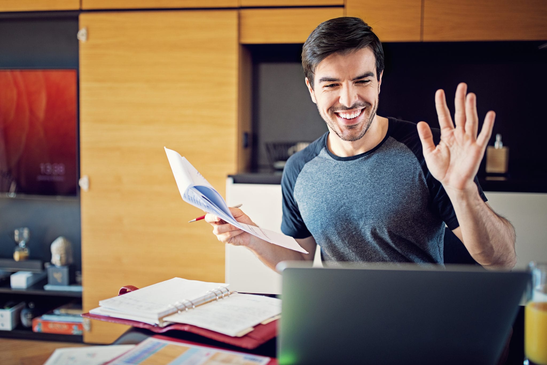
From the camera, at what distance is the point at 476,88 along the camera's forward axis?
2.47 meters

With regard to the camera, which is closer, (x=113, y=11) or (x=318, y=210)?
(x=318, y=210)

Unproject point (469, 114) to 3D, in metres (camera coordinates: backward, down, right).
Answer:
(-0.91, -0.14, 0.42)

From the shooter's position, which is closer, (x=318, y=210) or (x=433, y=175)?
(x=433, y=175)

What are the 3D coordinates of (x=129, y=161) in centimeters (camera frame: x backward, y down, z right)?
(-231, -11, -78)

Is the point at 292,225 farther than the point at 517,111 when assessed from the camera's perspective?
No

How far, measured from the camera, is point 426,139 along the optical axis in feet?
3.23

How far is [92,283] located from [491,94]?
2.51 m

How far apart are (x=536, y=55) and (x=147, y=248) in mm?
2419

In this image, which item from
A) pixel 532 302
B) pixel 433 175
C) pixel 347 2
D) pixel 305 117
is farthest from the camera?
pixel 305 117

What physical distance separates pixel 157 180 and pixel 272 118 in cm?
80

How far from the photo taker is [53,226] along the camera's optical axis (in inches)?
108

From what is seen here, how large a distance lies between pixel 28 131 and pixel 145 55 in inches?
35.7

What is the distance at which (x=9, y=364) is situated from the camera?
2.16m

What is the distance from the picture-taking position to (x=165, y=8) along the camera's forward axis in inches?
88.6

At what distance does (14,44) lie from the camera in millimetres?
2711

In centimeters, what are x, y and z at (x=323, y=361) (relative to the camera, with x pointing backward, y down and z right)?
(-61, 26, 7)

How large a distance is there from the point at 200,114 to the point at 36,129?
3.50 ft

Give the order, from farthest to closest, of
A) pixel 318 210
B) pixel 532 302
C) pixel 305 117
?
pixel 305 117, pixel 318 210, pixel 532 302

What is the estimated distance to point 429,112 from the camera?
2.51m

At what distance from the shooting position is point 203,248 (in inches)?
90.2

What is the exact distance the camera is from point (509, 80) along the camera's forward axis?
2438 millimetres

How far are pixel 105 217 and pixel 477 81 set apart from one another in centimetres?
225
